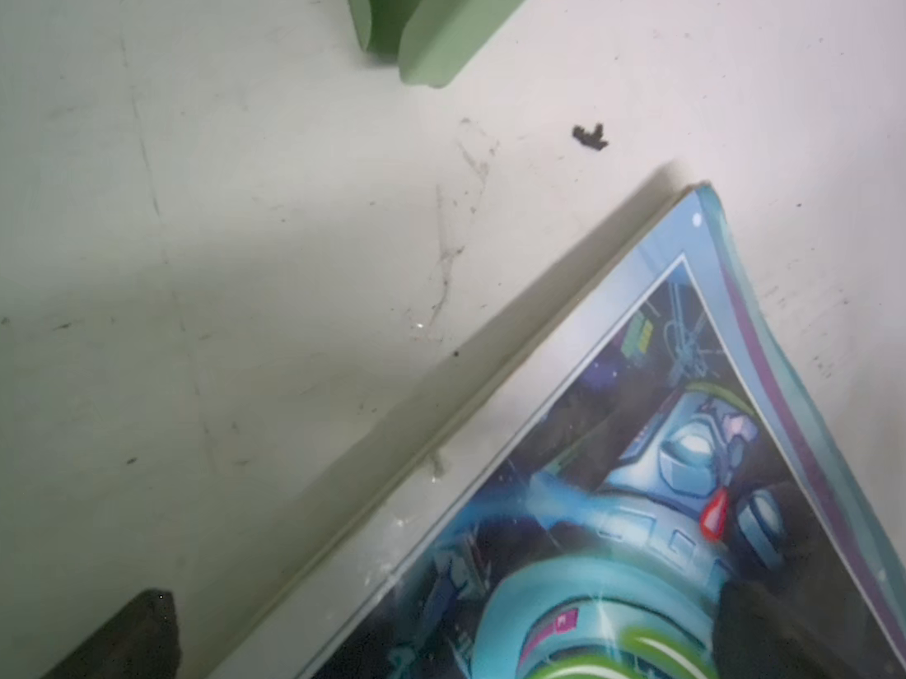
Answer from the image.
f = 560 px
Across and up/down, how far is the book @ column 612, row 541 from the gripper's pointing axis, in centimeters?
right: 4.3 / down: 3.3
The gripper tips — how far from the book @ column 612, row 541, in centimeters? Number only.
6.9
